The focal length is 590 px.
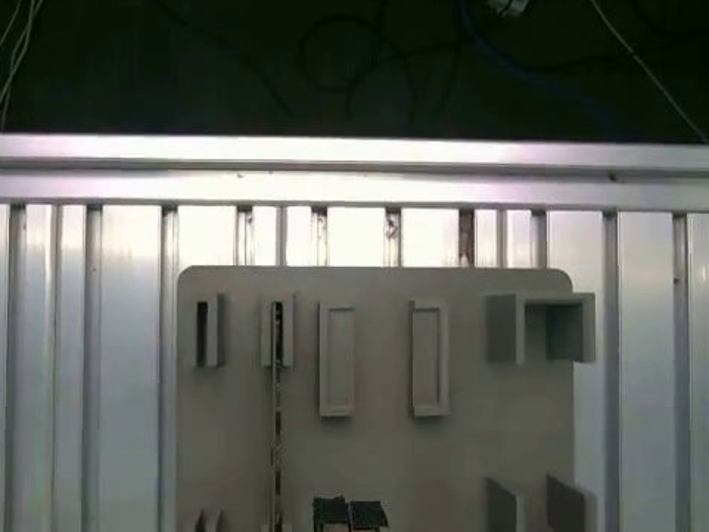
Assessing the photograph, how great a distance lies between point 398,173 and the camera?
1.056 ft

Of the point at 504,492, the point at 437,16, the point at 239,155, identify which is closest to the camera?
the point at 504,492

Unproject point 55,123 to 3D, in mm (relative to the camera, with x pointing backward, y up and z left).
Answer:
(-1107, 280, 584)

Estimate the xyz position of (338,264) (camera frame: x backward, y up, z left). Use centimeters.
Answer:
(-31.2, 0.0, 0.9)

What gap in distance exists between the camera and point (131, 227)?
302mm

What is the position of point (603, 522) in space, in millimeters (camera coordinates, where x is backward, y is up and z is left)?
(-317, -138, -134)

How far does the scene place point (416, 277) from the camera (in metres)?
0.309

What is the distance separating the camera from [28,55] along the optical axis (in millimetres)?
1118

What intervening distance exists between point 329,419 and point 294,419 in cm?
1.8

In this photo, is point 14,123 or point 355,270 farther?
point 14,123

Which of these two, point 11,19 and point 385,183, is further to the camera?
point 11,19

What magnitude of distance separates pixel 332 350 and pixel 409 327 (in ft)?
0.139

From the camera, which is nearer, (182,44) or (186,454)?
(186,454)

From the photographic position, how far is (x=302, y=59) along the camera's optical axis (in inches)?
46.10

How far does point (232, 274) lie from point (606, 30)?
121.4cm

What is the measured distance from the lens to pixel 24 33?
1122 mm

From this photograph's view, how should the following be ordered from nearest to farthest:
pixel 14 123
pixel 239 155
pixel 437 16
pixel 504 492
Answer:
pixel 504 492, pixel 239 155, pixel 14 123, pixel 437 16

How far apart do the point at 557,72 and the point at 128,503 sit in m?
1.194

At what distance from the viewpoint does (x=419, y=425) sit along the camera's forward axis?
0.302 meters

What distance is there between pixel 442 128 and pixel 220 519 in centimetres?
102.1

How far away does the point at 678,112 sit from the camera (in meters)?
1.252

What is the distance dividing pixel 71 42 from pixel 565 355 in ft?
3.838

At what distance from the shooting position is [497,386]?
1.013ft
